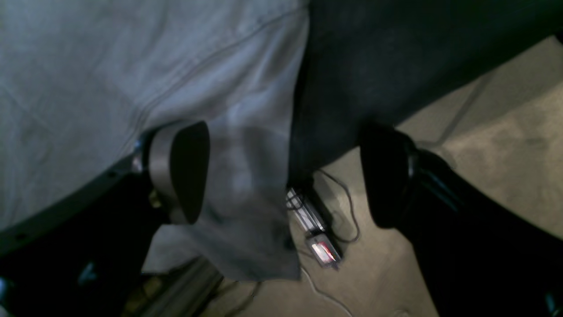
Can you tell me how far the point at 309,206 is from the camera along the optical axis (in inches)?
35.36

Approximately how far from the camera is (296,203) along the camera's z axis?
907mm

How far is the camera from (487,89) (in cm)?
67.2

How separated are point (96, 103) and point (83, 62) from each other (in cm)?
3.5

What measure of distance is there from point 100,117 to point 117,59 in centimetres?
5.6

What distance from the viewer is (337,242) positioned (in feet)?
3.036

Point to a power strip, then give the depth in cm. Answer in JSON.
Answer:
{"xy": [319, 239], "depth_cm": 88.0}

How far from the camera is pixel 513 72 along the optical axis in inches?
25.39

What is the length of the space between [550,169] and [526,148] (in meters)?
0.088

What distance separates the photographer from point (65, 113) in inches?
8.77

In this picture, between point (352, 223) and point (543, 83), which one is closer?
point (543, 83)

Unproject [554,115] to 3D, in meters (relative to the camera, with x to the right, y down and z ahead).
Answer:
(0.734, -0.118, 0.636)

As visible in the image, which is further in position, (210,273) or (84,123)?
(210,273)

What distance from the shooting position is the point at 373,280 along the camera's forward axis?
0.938 meters

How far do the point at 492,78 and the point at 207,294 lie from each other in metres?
0.895

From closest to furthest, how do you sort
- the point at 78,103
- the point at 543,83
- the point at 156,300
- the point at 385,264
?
the point at 78,103
the point at 156,300
the point at 543,83
the point at 385,264

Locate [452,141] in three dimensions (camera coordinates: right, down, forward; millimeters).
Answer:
(519, -53, 731)

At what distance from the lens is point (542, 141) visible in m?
0.659
